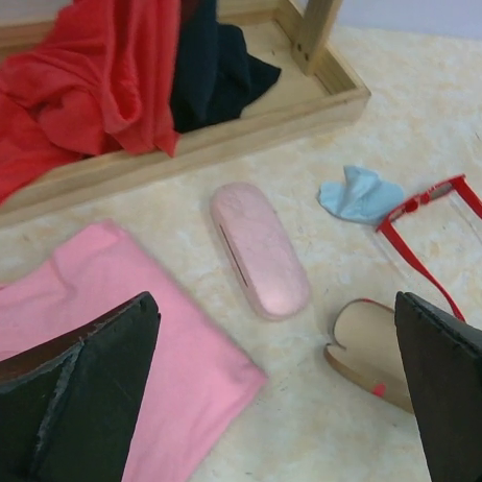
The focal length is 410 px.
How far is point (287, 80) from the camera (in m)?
0.580
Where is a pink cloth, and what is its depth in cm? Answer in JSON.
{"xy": [202, 381], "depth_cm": 35.7}
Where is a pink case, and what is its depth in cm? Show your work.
Pixel: (270, 271)
Endpoints: (228, 185), (290, 315)
Size in the image = sqrt((290 - 228)^2 + (315 - 185)^2) = 144 px
Physical size: about 15.5 cm
Depth = focal length * physical size / size in the image = 410 * 15.5 / 144 = 44.1 cm
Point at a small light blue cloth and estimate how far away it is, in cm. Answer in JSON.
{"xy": [367, 197], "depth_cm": 51.2}
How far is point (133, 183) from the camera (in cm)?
44.7
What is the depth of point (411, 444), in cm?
39.7
